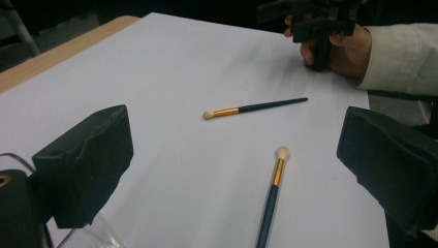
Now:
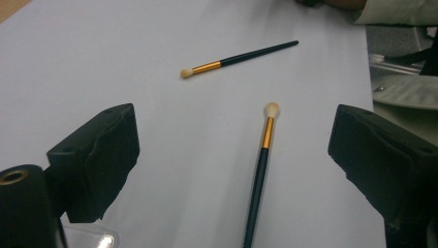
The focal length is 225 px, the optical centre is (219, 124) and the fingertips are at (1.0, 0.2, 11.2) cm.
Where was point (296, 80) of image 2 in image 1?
[306, 130]
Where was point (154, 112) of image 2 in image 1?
[176, 145]
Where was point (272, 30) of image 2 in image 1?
[285, 87]
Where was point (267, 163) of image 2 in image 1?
[276, 199]
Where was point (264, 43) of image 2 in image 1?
[279, 97]
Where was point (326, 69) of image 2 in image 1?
[333, 123]
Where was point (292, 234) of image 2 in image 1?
out of view
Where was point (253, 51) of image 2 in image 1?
[268, 102]
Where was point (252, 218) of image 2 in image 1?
out of view
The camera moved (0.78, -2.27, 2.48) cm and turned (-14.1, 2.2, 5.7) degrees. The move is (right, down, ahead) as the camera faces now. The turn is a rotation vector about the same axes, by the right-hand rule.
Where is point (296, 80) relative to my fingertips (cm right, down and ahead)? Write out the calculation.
In image 1: (306, 130)
Lens distortion: small
With the camera's turn undone = (306, 130) rotated by (14.1, -2.2, -5.7) degrees = (296, 66)
Disparity in y = 66 - 80 = -14 px
Pixels from centre = 66 - 124 = -58 px
Depth = (focal length * move down - pixels from centre * move ahead) / disparity = (225 * (-2.27) - (-58) * 2.48) / (-14) = (-510.75 - (-143.84)) / (-14) = -366.91 / (-14) = 26.2 cm
Right of the camera ~ 9.1 cm
Down from the camera ~ -5.2 cm
Offset = (right, down, depth) - fingertips = (9.1, -5.2, 26.2) - (1.0, 0.2, 11.2) = (8.1, -5.4, 15.0) cm
Between the fingers? no
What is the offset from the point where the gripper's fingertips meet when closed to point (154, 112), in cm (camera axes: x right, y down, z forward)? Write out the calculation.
In image 1: (176, 145)
Lens distortion: small
With the camera's turn undone = (176, 145) rotated by (14.1, -2.2, -5.7) degrees = (166, 94)
Disparity in y = 94 - 112 = -18 px
Pixels from centre = 94 - 124 = -30 px
Depth = (focal length * move down - pixels from centre * move ahead) / disparity = (225 * (-2.27) - (-30) * 2.48) / (-18) = (-510.75 - (-74.4)) / (-18) = -436.35 / (-18) = 24.2 cm
Right of the camera = (x - centre x) * depth / focal length = (154 - 219) * 24.2 / 225 = -7.0 cm
Down from the camera = (y - centre y) * depth / focal length = (112 - 124) * 24.2 / 225 = -1.3 cm
Offset = (right, down, depth) - fingertips = (-7.0, -1.3, 24.2) - (1.0, 0.2, 11.2) = (-8.0, -1.5, 13.0) cm
Between the fingers? no
